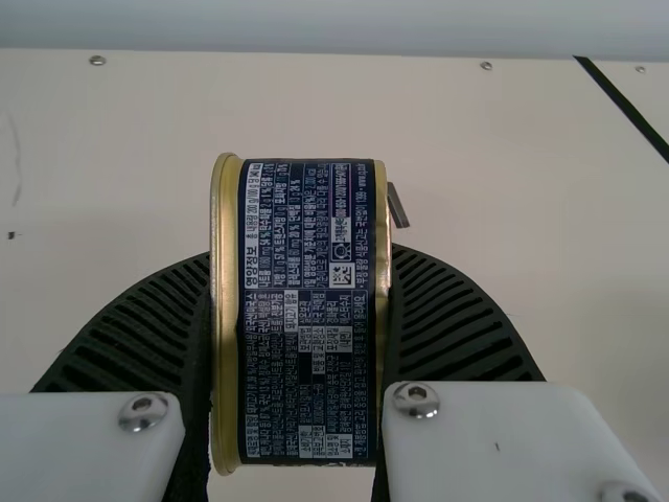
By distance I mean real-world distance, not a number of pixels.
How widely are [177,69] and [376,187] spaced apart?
14.68 inches

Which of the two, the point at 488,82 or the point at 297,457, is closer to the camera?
the point at 297,457

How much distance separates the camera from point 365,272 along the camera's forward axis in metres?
0.105

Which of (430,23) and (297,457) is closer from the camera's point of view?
(297,457)

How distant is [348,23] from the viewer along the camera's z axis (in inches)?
19.24

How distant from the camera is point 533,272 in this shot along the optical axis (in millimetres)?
348

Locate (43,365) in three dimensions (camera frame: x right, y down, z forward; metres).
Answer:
(-0.173, 0.072, 0.239)

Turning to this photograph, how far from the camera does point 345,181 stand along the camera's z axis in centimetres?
10.8

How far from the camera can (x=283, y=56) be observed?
1.463 ft

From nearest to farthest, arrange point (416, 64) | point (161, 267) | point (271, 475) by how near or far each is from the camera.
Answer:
point (271, 475), point (161, 267), point (416, 64)

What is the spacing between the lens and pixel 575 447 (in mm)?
59

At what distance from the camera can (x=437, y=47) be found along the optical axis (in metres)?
0.543

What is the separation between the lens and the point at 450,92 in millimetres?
466

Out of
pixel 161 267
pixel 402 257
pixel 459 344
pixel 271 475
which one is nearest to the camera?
pixel 459 344

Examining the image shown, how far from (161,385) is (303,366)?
36mm

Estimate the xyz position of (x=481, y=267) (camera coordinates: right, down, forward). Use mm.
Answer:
(123, 19, 341)

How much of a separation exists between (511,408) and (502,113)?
18.18 inches

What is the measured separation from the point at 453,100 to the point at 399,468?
0.462 meters

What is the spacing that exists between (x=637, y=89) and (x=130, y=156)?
61.4 cm

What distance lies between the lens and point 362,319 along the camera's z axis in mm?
104

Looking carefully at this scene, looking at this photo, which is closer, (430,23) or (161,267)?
(161,267)

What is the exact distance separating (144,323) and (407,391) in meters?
0.062

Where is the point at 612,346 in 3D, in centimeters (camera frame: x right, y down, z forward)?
(22.3, 8.2, 32.5)
